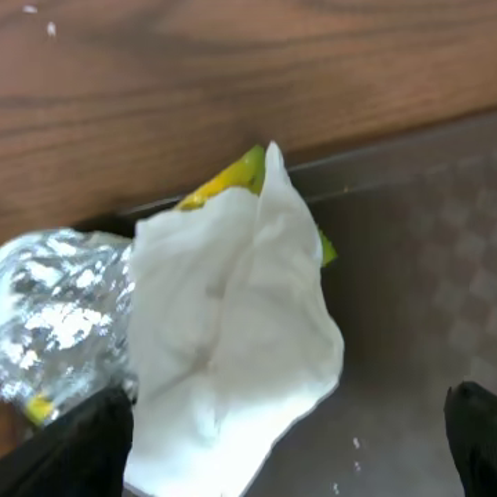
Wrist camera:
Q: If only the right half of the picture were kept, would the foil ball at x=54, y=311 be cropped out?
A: yes
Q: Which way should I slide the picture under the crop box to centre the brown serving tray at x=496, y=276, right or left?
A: left
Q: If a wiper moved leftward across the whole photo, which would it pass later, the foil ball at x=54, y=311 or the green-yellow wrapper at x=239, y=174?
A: the foil ball
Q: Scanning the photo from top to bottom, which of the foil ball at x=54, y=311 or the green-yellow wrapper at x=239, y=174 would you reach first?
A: the green-yellow wrapper
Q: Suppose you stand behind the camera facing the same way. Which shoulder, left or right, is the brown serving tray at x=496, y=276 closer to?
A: right
